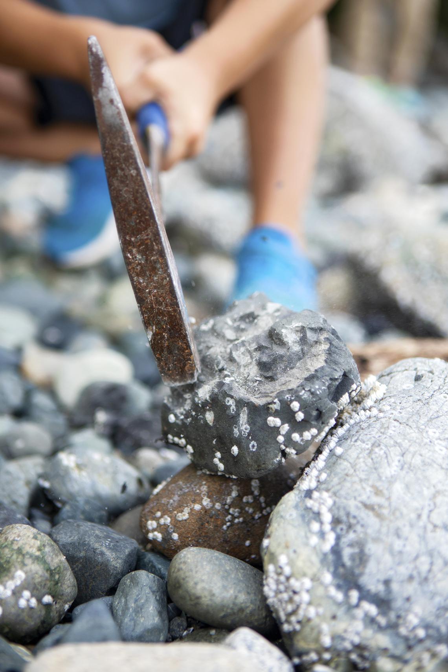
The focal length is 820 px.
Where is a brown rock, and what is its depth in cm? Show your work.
Position in the image: (215, 511)
Endpoints: (142, 527), (295, 483)
Apparent size = sqrt((295 - 142)^2 + (527 - 483)^2) = 159 px
Actual size ≈ 9.8 cm
Distance = focal length * actual size / apparent size = 820 * 9.8 / 159 = 50.5 cm
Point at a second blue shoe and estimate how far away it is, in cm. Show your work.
Position in the image: (83, 217)
Endpoints: (74, 267), (94, 156)
Apparent size = sqrt((94 - 74)^2 + (267 - 156)^2) = 113 px
Actual size ≈ 13.9 cm
Distance = focal length * actual size / apparent size = 820 * 13.9 / 113 = 100.9 cm
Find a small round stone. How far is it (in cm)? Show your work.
Position in the image: (219, 590)
Endpoints: (170, 564), (274, 621)
Apparent size = sqrt((274 - 170)^2 + (621 - 564)^2) = 119 px
Actual size ≈ 6.5 cm
Distance = focal length * actual size / apparent size = 820 * 6.5 / 119 = 44.8 cm
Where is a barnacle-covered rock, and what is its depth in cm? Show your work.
Position in the image: (260, 389)
Endpoints: (186, 449), (332, 329)
Apparent size = sqrt((332 - 186)^2 + (449 - 329)^2) = 189 px
Actual size ≈ 11.2 cm
Distance = focal length * actual size / apparent size = 820 * 11.2 / 189 = 48.6 cm
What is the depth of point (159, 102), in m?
0.659
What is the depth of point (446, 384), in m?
0.505
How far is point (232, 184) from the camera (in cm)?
138.8
